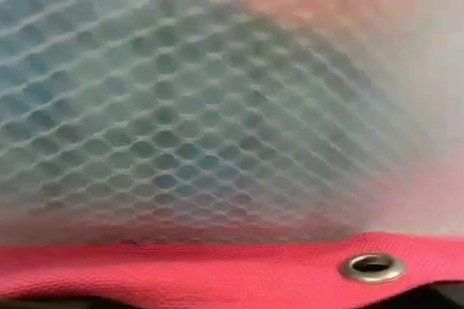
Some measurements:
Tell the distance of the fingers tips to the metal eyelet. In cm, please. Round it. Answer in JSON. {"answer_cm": 4}
